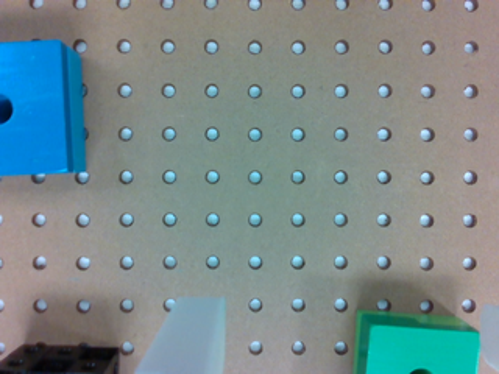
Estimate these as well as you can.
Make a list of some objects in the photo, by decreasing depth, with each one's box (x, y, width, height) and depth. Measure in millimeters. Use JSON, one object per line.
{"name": "black plastic block", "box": [0, 344, 119, 30], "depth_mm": 260}
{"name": "green block", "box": [354, 310, 126, 64], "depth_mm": 254}
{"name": "blue block", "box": [0, 41, 86, 135], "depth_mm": 254}

